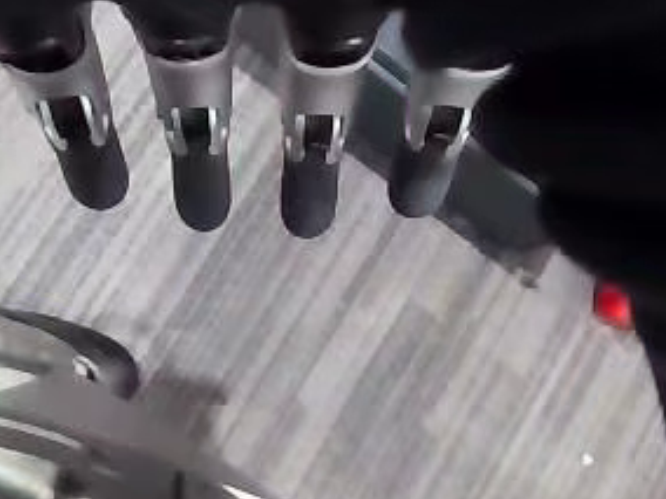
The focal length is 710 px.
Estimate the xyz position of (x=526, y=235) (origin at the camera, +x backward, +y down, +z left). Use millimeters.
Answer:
(-674, -9, -174)

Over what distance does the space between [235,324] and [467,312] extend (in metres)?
0.224

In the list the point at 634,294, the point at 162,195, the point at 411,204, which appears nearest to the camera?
the point at 634,294

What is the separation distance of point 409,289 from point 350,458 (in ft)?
0.543

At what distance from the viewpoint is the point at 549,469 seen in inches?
26.91

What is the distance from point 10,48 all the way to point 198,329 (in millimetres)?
495

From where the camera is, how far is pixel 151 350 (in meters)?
0.582

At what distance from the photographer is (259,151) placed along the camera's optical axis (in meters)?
0.658

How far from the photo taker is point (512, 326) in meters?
0.700

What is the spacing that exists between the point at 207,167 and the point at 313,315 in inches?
18.89

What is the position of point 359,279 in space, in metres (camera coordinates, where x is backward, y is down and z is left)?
(-0.658, 0.029, -0.025)

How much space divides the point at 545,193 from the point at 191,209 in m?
0.105

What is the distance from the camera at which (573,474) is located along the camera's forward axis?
2.270ft

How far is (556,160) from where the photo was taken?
0.079 meters

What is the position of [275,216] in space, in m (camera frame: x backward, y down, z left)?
(-0.648, -0.027, 0.051)

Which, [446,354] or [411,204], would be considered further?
[446,354]

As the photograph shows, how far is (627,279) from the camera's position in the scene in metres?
0.081

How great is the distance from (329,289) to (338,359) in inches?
2.51

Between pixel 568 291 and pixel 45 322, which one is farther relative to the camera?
pixel 568 291

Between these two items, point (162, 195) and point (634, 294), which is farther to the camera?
point (162, 195)

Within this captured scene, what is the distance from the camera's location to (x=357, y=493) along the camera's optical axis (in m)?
0.615

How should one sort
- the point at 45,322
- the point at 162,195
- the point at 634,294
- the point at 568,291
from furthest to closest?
the point at 568,291 > the point at 162,195 > the point at 45,322 > the point at 634,294

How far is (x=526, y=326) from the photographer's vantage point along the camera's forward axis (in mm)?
705
